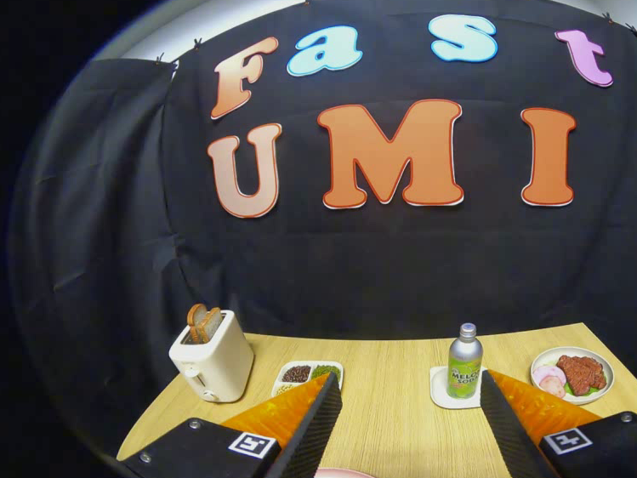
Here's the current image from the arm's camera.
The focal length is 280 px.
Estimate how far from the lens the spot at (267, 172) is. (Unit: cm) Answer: It's roughly 77.2 cm from the lens.
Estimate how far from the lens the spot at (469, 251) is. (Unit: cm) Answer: 62.6 cm or so.
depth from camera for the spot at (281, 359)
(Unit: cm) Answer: Depth: 65.4 cm.
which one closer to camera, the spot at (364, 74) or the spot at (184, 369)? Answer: The spot at (184, 369), I think.
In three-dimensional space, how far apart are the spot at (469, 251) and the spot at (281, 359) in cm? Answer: Approximately 58.2 cm.
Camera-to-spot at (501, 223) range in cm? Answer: 57.7 cm, roughly.
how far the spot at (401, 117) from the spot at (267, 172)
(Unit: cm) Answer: Estimated: 39.5 cm.
